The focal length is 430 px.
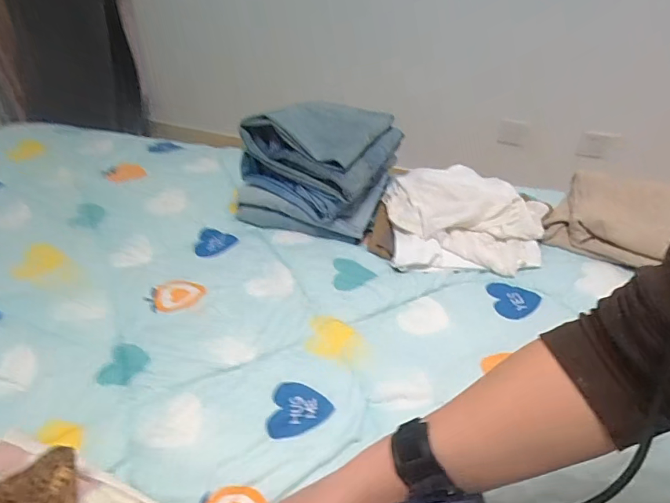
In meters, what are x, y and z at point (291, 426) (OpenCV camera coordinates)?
(-0.059, 0.241, 0.584)

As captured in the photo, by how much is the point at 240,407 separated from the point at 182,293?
0.257m

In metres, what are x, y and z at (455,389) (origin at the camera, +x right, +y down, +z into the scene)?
(0.176, 0.201, 0.623)

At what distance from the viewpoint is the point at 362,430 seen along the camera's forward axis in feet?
1.916

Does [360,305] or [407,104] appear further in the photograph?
[407,104]

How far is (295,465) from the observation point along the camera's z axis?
55.1cm

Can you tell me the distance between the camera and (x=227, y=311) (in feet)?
2.415

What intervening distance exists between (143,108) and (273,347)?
203.1 cm

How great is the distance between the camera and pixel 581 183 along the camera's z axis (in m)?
0.820

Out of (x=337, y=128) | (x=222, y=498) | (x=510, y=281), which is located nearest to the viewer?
(x=222, y=498)

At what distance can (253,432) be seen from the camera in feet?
1.902

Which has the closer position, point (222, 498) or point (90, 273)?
point (222, 498)

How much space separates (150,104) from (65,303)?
65.70 inches

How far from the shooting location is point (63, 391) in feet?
2.039

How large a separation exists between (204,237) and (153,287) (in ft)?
0.497

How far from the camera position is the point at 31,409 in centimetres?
59.3

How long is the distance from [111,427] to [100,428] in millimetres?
14

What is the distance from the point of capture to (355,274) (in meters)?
0.790

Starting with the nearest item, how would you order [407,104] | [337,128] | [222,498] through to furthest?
1. [222,498]
2. [337,128]
3. [407,104]

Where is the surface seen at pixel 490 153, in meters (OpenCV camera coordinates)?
(0.550, -0.347, 1.512)

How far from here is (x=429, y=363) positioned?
656mm

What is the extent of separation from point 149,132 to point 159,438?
2310 mm
